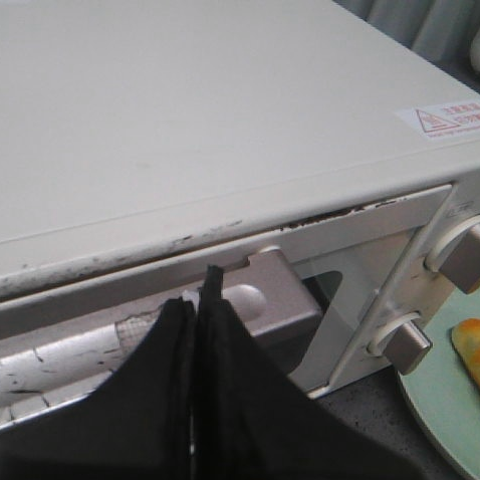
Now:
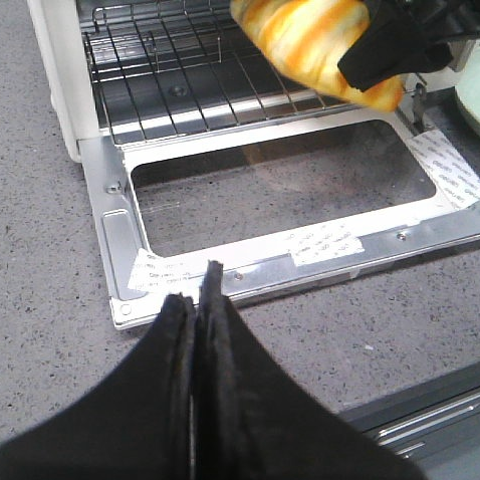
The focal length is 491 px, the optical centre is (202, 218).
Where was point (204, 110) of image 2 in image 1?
out of view
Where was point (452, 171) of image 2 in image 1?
out of view
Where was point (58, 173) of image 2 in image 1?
out of view
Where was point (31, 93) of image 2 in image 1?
out of view
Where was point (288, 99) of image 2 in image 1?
hidden
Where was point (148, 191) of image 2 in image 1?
out of view
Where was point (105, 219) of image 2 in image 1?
out of view
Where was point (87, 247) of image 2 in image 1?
out of view
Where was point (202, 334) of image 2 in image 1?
on the gripper
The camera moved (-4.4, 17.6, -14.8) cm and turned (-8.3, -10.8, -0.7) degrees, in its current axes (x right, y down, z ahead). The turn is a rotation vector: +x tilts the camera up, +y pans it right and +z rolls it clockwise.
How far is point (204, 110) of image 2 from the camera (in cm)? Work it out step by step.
Same point in image 1: out of view, so can't triangulate
Estimated depth ≈ 40.5 cm
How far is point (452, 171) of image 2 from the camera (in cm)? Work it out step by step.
Same point in image 1: out of view, so can't triangulate
Estimated depth ≈ 37.0 cm
